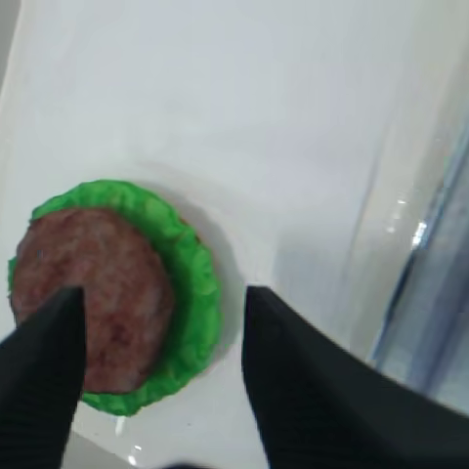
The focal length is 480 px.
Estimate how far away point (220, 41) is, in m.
0.236
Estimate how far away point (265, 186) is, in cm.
23.3
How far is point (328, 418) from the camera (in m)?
0.067
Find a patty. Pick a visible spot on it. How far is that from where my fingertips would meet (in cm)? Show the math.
Where the fingertips would meet: at (163, 317), depth ≈ 12.2 cm
Patty: at (89, 248), depth ≈ 21.8 cm
Forward = object depth − fingertip depth = 21.8 − 12.2 = 9.6 cm
Right of the fingertips ≈ -3.4 cm
Down from the fingertips ≈ -1.2 cm
Straight-line distance = √(forward² + right² + down²) = √(9.6² + (-3.4)² + (-1.2)²) = 10.3 cm
